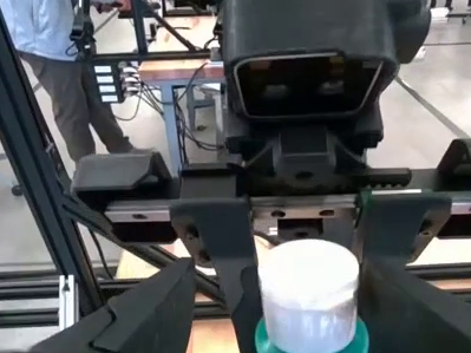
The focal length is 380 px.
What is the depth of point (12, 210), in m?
2.235
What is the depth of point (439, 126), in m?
2.950
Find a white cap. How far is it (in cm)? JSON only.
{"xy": [308, 267], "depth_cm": 10.4}
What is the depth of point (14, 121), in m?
0.392
